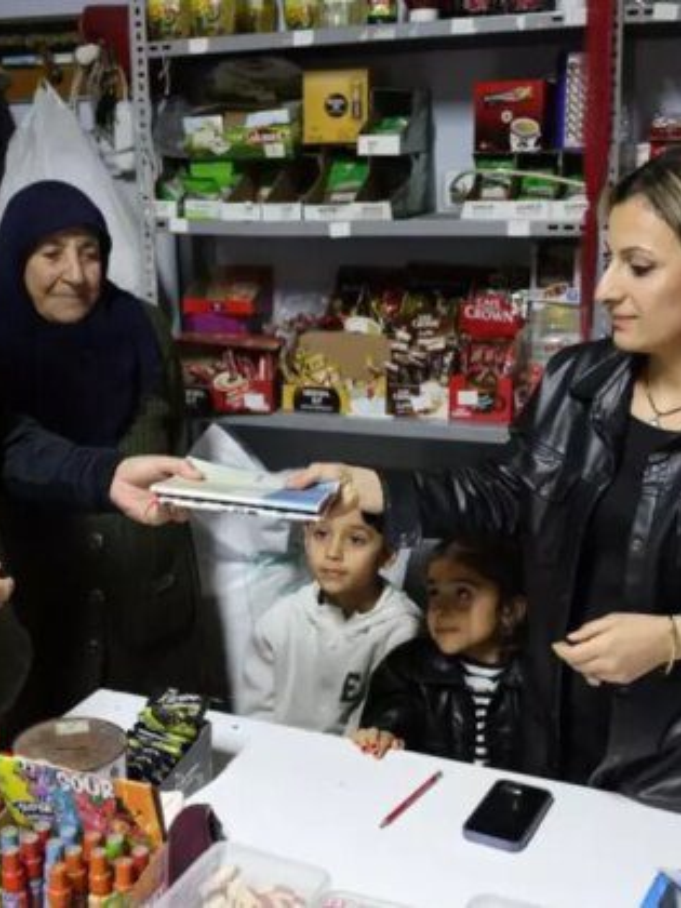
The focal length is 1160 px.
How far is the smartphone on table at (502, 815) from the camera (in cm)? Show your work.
Opposite edges: (528, 783), (488, 846)
Actual span ≈ 10.0 cm
Apparent span = √((528 - 488)² + (846 - 783)²) = 75 px
Depth = focal length · actual span / apparent span = 1160 · 10.0 / 75 = 154.7 cm
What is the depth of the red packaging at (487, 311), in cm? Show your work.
Opposite edges: (458, 315), (525, 315)
Actual span ≈ 16.3 cm
Apparent span = 525 - 458 = 67 px
Depth = focal length · actual span / apparent span = 1160 · 16.3 / 67 = 282.2 cm
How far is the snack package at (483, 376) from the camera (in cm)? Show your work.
Opposite edges: (483, 340), (483, 422)
Actual span ≈ 19.5 cm
Apparent span = 422 - 340 = 82 px
Depth = focal length · actual span / apparent span = 1160 · 19.5 / 82 = 275.9 cm
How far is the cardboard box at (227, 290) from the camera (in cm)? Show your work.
Opposite edges: (181, 299), (272, 299)
Actual span ≈ 25.5 cm
Apparent span = 272 - 181 = 91 px
Depth = focal length · actual span / apparent span = 1160 · 25.5 / 91 = 325.1 cm
